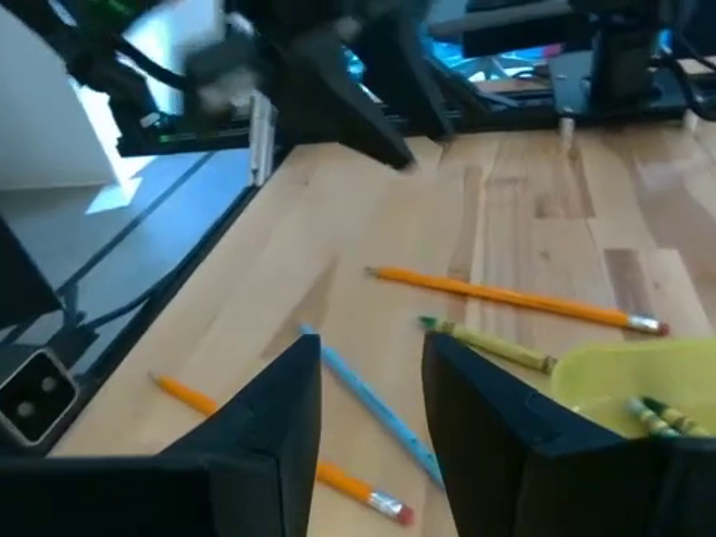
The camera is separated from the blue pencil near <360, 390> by 27.5 centimetres.
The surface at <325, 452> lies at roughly 24.9 centimetres from the camera.
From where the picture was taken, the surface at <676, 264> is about 32.6 centimetres away.
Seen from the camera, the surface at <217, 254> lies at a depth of 41.8 centimetres.
